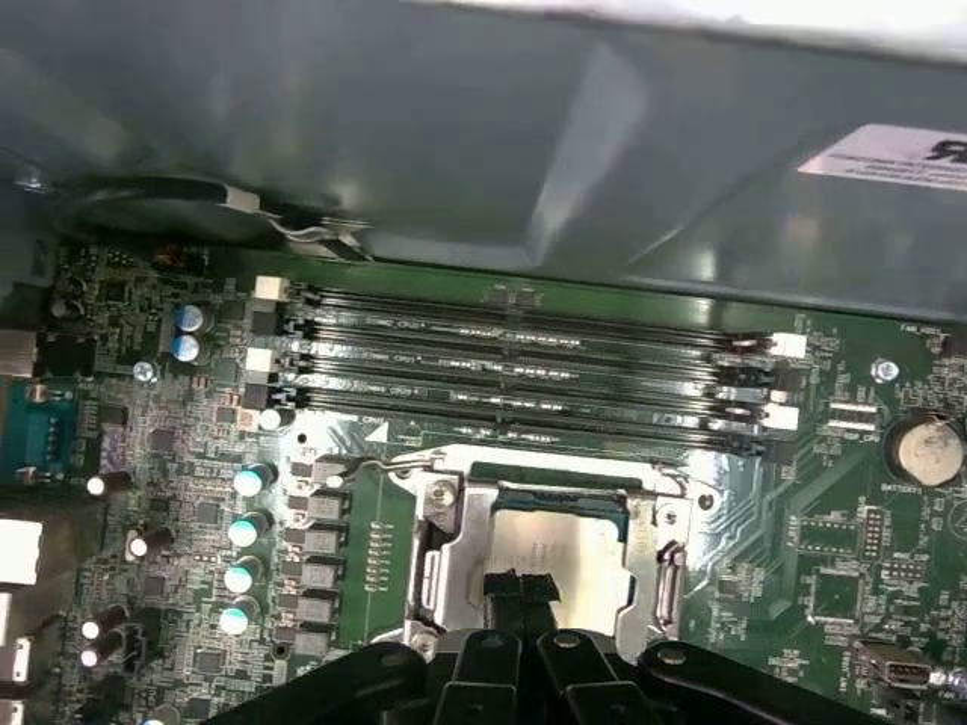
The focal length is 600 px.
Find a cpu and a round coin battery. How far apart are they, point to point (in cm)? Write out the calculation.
Cpu: pixel (562, 541), depth ≈ 17.9 cm
Round coin battery: pixel (922, 447), depth ≈ 18.2 cm
Offset across the image ≈ 11.5 cm
Depth offset = 18.2 - 17.9 = 0.3 cm
Distance = √(offset across the image² + depth offset²) = √(11.5² + 0.3²) = 11.5 cm
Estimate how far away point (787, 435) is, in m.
0.17
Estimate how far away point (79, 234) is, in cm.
18.4
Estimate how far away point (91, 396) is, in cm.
18.5
